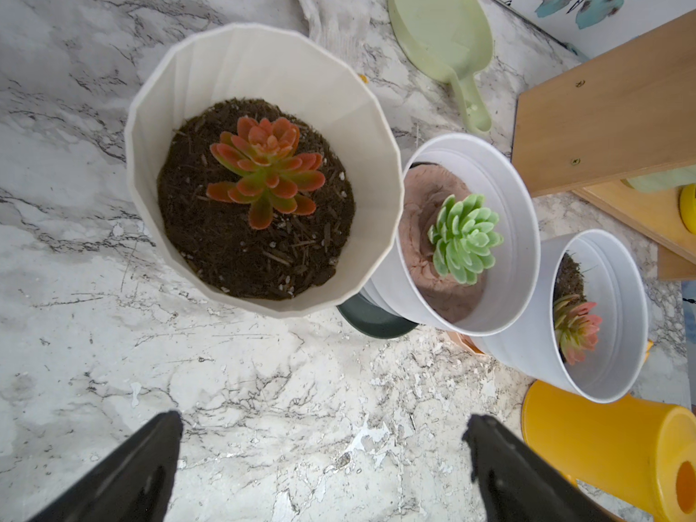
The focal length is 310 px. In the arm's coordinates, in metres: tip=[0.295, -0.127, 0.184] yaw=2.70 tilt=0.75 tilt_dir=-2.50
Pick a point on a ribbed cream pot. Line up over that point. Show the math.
Ribbed cream pot: at (261, 54)
Spot straight below the gripper: (239, 357)
Error right in the image ≈ -0.013 m, ignoring height (the point only appears right of the landing spot because of the viewpoint)
Error up in the image ≈ 0.166 m
Image right, in the arm's axes = (cos(yaw), sin(yaw)) = (cos(2.70), sin(2.70)) = (-0.904, 0.427)
Image up, in the arm's axes = (-sin(yaw), cos(yaw)) = (-0.427, -0.904)
Move = error right × image right + error up × image up = -0.013 × (-0.904, 0.427) + 0.166 × (-0.427, -0.904) = (-0.059, -0.156) m
Goal = tip + move = (0.295, -0.127) + (-0.059, -0.156) = (0.236, -0.283) m
Distance to move = √((-0.059)² + (-0.156)²) = 0.167 m
Lined up before the move (within 0.02 m)? 0.167 ≥ 0.02, so no
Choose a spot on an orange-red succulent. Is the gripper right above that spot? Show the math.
Orange-red succulent: at (266, 168)
Spot straight below the gripper: (239, 357)
Error right in the image ≈ -0.007 m, ignoring height (the point only appears right of the landing spot because of the viewpoint)
Error up in the image ≈ 0.108 m
Image right, in the arm's axes = (cos(yaw), sin(yaw)) = (cos(2.70), sin(2.70)) = (-0.904, 0.427)
Image up, in the arm's axes = (-sin(yaw), cos(yaw)) = (-0.427, -0.904)
Move = error right × image right + error up × image up = -0.007 × (-0.904, 0.427) + 0.108 × (-0.427, -0.904) = (-0.040, -0.101) m
Goal = tip + move = (0.295, -0.127) + (-0.040, -0.101) = (0.255, -0.228) m
Distance to move = √((-0.040)² + (-0.101)²) = 0.109 m
Lined up (within 0.02 m)? 0.109 ≥ 0.02, so no
